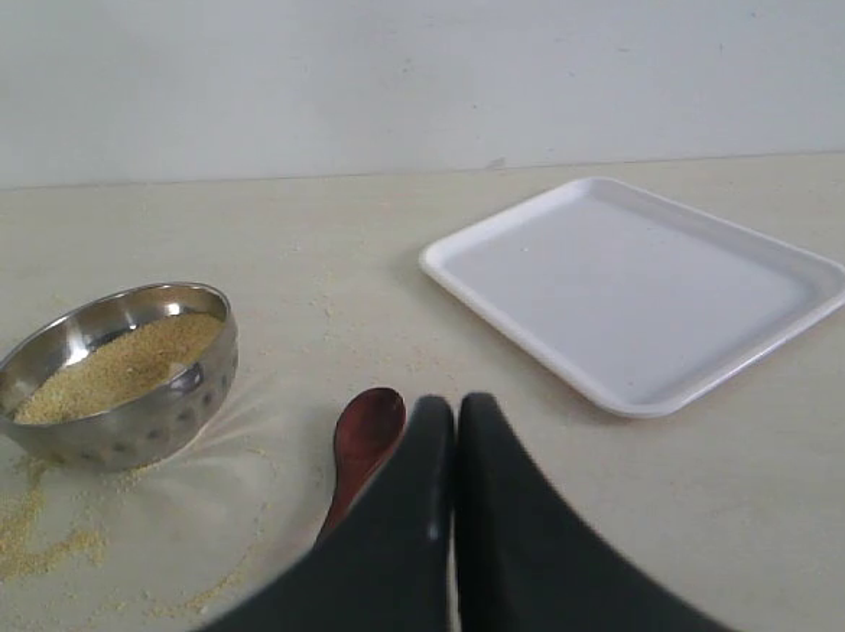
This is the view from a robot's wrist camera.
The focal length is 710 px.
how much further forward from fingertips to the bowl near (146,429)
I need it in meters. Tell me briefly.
Estimated 0.225 metres.

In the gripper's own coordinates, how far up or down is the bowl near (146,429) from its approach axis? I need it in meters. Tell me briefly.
It's 0.148 metres down.

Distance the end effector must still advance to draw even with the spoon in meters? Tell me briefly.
It's 0.244 metres.

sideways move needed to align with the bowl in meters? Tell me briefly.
Just about 0.163 metres to the left.

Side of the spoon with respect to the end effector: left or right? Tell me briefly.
Left, as far as I can tell.

